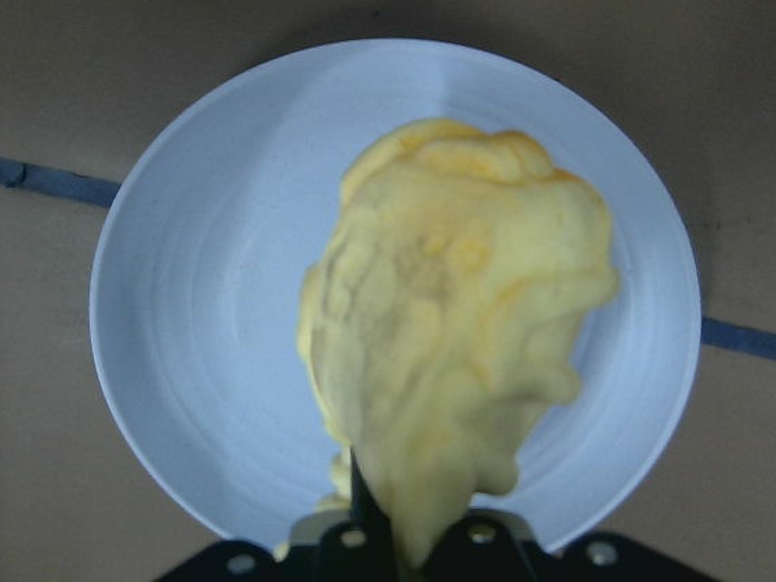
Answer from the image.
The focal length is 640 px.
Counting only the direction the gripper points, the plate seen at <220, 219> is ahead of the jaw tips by 7.3 cm.
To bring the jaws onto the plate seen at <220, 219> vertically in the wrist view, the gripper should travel 6.1 cm up.
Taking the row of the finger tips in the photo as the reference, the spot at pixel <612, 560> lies below it.
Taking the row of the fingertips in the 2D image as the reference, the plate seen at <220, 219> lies above it.
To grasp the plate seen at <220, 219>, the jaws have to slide left.
